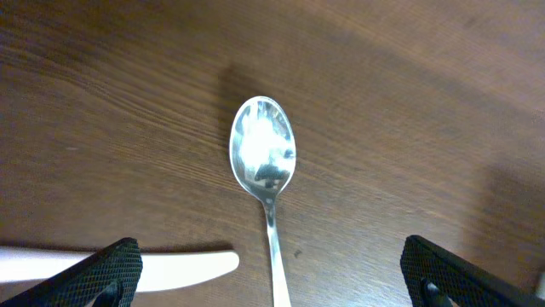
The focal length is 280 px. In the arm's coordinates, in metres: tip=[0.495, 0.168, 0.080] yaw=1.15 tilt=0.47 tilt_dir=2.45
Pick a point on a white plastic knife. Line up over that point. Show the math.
White plastic knife: at (173, 271)
Spot straight below the gripper: (253, 203)
Error right in the picture ≈ -0.052 m
Error up in the picture ≈ -0.044 m
Picture right, in the arm's axes = (cos(yaw), sin(yaw)) = (cos(1.15), sin(1.15)) = (0.408, 0.913)
Picture up, in the arm's axes = (-sin(yaw), cos(yaw)) = (-0.913, 0.408)
Move = error right × picture right + error up × picture up = -0.052 × (0.408, 0.913) + (-0.044) × (-0.913, 0.408) = (0.019, -0.065) m
New position = tip + move = (0.495, 0.168) + (0.019, -0.065) = (0.514, 0.103) m
Distance to move = √(0.019² + (-0.065)²) = 0.068 m
Lined up already (within 0.02 m)? 0.068 ≥ 0.02, so no
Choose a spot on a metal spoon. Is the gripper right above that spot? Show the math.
Metal spoon: at (261, 143)
Spot straight below the gripper: (253, 203)
Error right in the picture ≈ 0.003 m
Error up in the picture ≈ 0.039 m
Picture right, in the arm's axes = (cos(yaw), sin(yaw)) = (cos(1.15), sin(1.15)) = (0.408, 0.913)
Picture up, in the arm's axes = (-sin(yaw), cos(yaw)) = (-0.913, 0.408)
Move = error right × picture right + error up × picture up = 0.003 × (0.408, 0.913) + 0.039 × (-0.913, 0.408) = (-0.034, 0.019) m
New position = tip + move = (0.495, 0.168) + (-0.034, 0.019) = (0.461, 0.187) m
Distance to move = √((-0.034)² + 0.019²) = 0.039 m
Lined up (within 0.02 m)? 0.039 ≥ 0.02, so no
